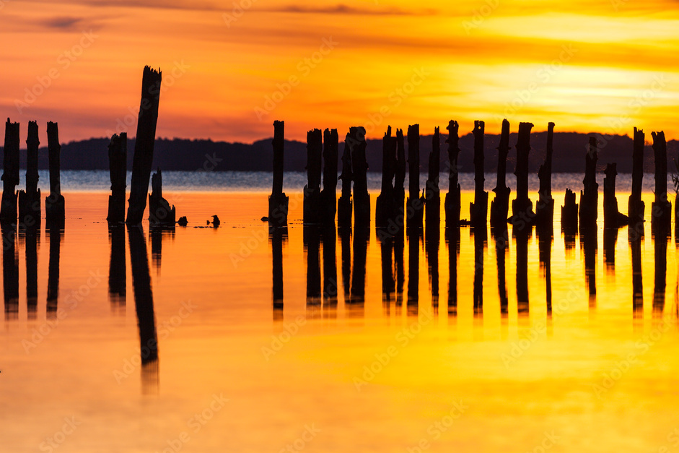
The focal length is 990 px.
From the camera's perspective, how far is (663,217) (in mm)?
24342

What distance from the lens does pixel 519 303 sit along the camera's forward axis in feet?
41.5

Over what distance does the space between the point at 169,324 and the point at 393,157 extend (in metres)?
15.9

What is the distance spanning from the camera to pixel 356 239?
75.0ft

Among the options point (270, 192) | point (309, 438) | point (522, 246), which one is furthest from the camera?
point (270, 192)

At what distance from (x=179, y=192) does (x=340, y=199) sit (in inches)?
1755

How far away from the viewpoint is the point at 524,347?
31.4ft

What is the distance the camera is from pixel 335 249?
20.1m

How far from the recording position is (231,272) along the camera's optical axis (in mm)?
15851

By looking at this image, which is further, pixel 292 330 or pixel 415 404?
pixel 292 330

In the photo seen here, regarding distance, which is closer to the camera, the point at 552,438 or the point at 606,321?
the point at 552,438

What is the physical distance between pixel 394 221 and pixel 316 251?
21.8ft

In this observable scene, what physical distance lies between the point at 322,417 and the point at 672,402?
105 inches

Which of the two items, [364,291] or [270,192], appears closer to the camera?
[364,291]

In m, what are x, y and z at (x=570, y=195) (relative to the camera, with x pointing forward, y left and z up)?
(27.10, -6.32, 0.85)

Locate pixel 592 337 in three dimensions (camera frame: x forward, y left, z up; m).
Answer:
(10.16, -2.60, -1.14)

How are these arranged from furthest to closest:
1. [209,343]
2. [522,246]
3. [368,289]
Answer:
[522,246]
[368,289]
[209,343]

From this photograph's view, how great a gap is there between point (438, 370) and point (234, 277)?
715 centimetres

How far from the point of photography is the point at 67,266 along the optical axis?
16494 mm

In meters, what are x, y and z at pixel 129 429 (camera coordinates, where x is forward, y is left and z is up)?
(6.58, 1.40, -1.35)

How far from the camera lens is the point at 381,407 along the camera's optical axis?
7.22 meters

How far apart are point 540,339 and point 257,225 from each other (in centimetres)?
1980

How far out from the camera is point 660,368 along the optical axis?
8.64m
